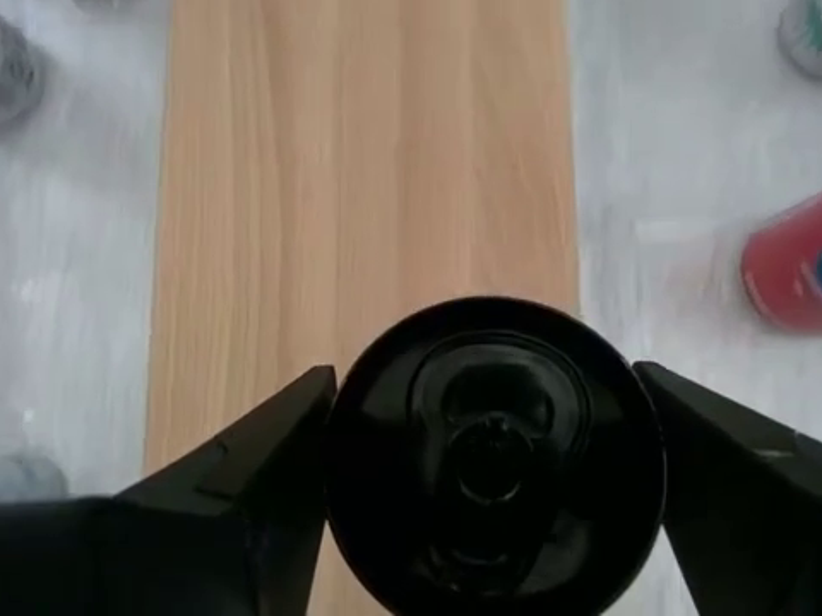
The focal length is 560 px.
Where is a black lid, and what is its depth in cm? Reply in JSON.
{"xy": [495, 459], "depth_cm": 8.9}
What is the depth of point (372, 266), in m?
0.248
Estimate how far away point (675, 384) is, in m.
0.100
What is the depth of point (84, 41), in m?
0.318
